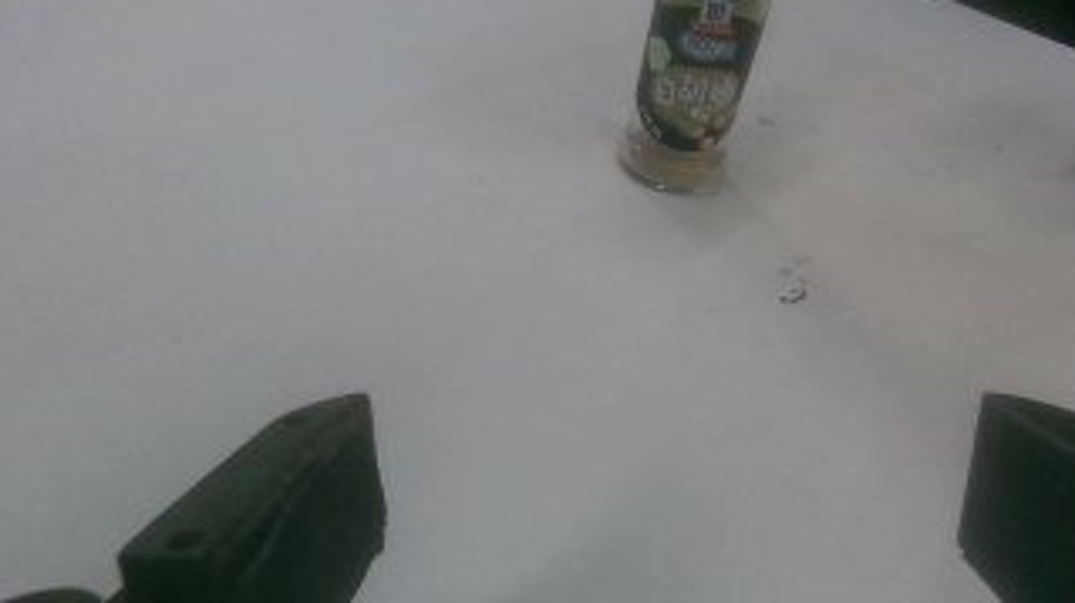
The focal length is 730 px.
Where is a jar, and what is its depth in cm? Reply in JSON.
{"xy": [692, 89], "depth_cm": 24.5}
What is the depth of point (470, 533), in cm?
16.0
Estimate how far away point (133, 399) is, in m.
0.167
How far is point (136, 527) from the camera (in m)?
0.146
